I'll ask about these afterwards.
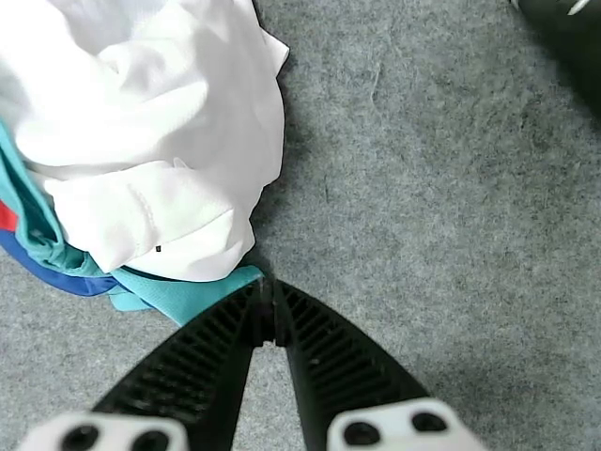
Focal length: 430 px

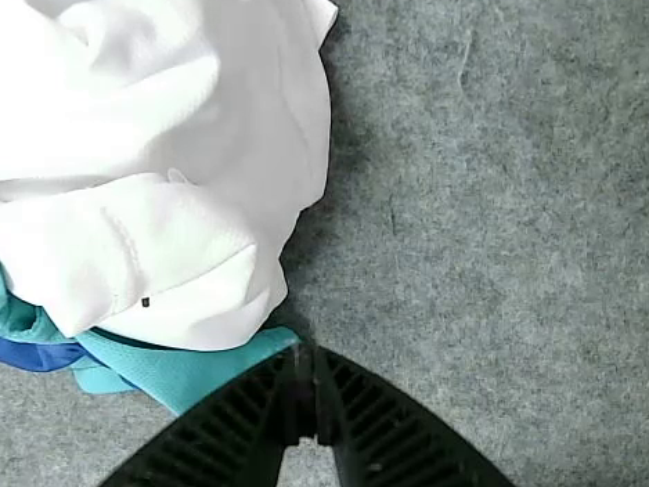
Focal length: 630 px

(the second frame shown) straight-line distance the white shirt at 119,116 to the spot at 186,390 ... 0.101 m.
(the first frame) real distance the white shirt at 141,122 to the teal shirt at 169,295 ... 0.093 m.
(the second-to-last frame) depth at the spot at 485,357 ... 0.273 m.
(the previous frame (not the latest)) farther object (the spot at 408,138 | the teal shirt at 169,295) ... The spot at 408,138.
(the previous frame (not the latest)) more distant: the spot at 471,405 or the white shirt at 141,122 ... The spot at 471,405.
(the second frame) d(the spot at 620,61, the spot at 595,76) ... 0.011 m.
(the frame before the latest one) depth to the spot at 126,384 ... 0.092 m.
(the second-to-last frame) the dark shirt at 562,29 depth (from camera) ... 0.252 m.
